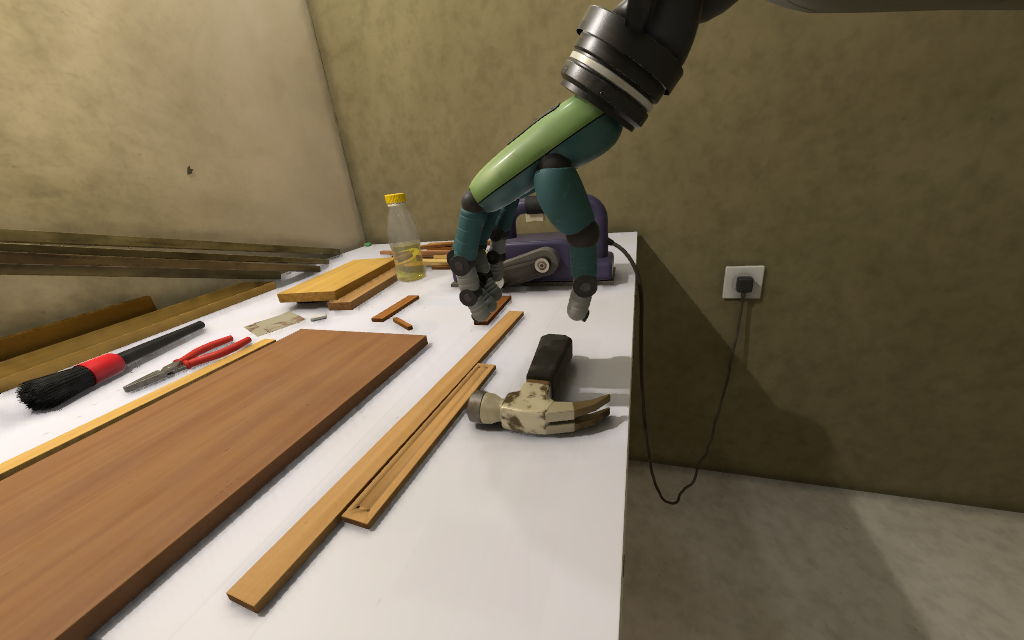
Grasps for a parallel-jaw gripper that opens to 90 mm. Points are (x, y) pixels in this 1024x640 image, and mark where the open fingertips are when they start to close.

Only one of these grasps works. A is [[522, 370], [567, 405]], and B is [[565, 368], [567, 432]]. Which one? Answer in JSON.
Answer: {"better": "A", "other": "finger_hits_object"}

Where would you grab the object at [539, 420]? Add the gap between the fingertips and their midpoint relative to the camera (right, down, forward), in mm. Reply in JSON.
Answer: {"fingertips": [[513, 365], [589, 387]], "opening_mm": 81, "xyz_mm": [33, 50, 339]}

